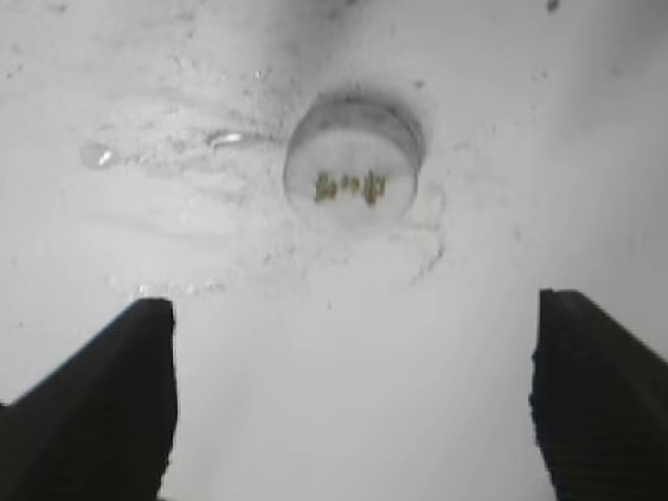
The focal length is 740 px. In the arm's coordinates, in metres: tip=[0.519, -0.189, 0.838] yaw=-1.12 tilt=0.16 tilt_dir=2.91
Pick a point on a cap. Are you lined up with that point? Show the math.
Cap: at (352, 161)
Where the gripper would land: (374, 205)
Error right in the picture ≈ -0.005 m
Error up in the picture ≈ 0.010 m
Picture right, in the arm's axes = (cos(yaw), sin(yaw)) = (cos(-1.12), sin(-1.12)) = (0.436, -0.900)
Picture up, in the arm's axes = (-sin(yaw), cos(yaw)) = (0.900, 0.436)
Move = error right × picture right + error up × picture up = -0.005 × (0.436, -0.900) + 0.010 × (0.900, 0.436) = (0.007, 0.009) m
New position = tip + move = (0.519, -0.189) + (0.007, 0.009) = (0.526, -0.180) m
Length of the move = √(0.007² + 0.009²) = 0.011 m
Lined up (within 0.02 m)? 0.011 < 0.02, so yes
